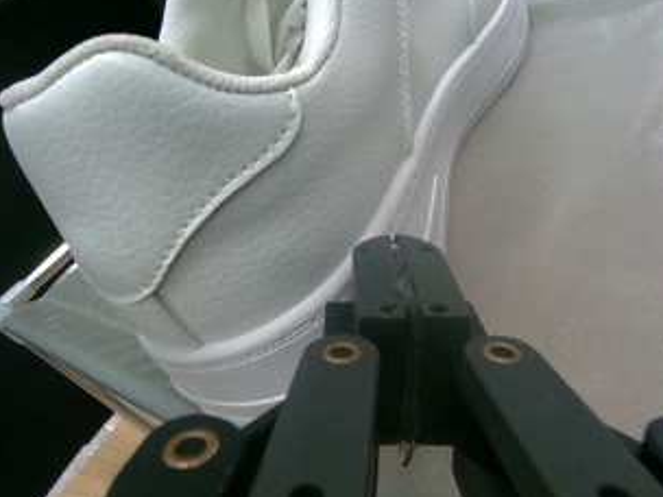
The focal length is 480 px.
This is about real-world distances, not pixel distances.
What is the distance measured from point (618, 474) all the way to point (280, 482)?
3.6 centimetres

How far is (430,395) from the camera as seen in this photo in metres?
0.081

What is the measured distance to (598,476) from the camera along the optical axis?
0.160 ft

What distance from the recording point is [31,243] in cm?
106.6

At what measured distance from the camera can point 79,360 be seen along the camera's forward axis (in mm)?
204

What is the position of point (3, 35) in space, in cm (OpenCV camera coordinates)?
(-64.5, -41.9, 95.3)

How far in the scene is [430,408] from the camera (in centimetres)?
8.1

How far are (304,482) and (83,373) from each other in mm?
182

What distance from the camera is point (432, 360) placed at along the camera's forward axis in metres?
0.080

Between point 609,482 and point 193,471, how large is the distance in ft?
0.147

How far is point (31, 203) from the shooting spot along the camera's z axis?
1055 millimetres

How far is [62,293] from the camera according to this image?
0.915 feet

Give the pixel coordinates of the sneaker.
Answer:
(217,184)

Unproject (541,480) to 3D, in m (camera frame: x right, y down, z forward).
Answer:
(0.022, 0.025, 0.049)
